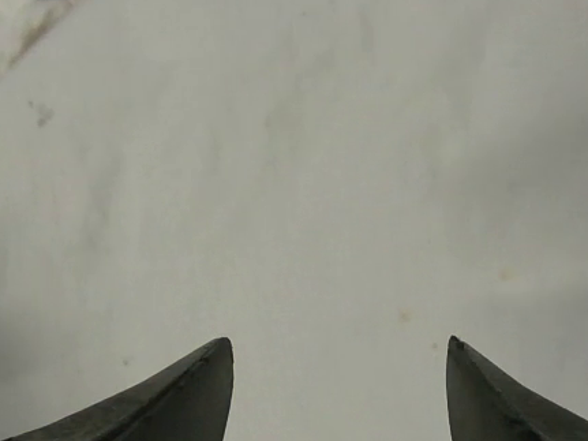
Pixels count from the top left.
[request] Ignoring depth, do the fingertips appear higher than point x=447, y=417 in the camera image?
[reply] Yes.
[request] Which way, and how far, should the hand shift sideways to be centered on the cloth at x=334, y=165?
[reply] The TCP must translate sideways to align with the cloth at x=334, y=165, by 7 mm left.
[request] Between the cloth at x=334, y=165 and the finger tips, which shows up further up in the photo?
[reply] In the photo, the cloth at x=334, y=165 appears further up.
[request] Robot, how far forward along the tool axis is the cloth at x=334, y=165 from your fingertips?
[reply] Along the gripper's pointing direction, the cloth at x=334, y=165 lies ahead of the fingertips by 152 mm.
